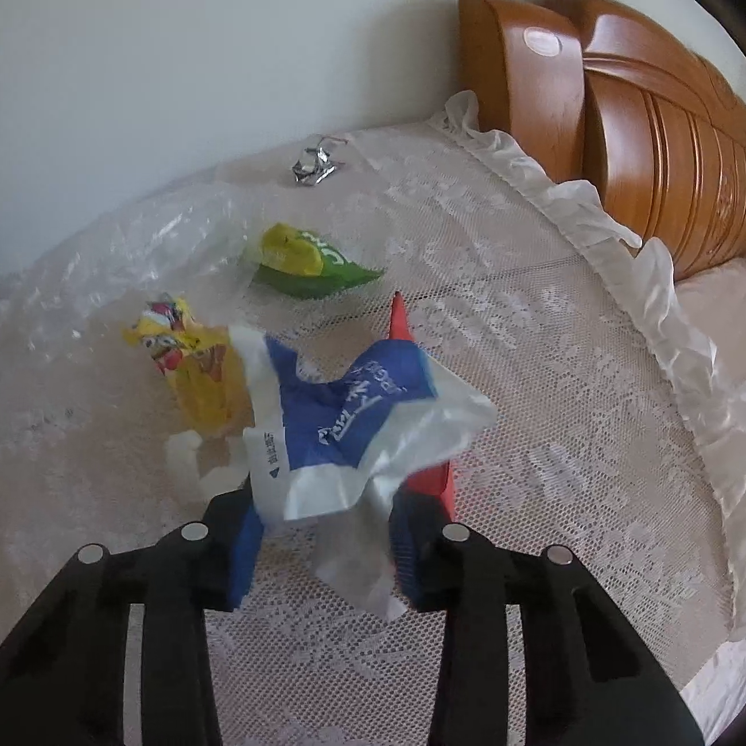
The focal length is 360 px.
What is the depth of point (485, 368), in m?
0.17
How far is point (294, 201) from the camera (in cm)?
27.7
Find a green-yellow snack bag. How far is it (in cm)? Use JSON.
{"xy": [300, 263], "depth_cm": 18.7}
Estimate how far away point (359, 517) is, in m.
0.10
